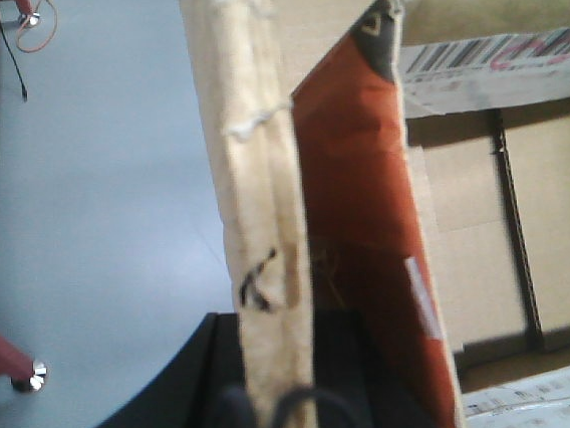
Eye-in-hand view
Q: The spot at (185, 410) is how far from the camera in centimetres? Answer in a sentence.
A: From the lens, the spot at (185, 410) is about 8 centimetres away.
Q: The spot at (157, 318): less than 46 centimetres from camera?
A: no
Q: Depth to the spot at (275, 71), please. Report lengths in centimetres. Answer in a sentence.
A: Seen from the camera, the spot at (275, 71) lies at a depth of 8 centimetres.
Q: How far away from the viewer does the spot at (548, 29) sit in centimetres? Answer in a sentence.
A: From where the picture was taken, the spot at (548, 29) is about 18 centimetres away.
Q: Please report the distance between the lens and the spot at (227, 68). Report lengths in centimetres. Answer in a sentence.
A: Looking through the camera, the spot at (227, 68) is about 8 centimetres away.
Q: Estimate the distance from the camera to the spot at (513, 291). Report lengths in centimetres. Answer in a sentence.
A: Judging by eye, the spot at (513, 291) is 28 centimetres from the camera.
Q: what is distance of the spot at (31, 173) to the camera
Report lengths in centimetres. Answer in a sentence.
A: From the viewpoint of this photo, the spot at (31, 173) is 106 centimetres away.
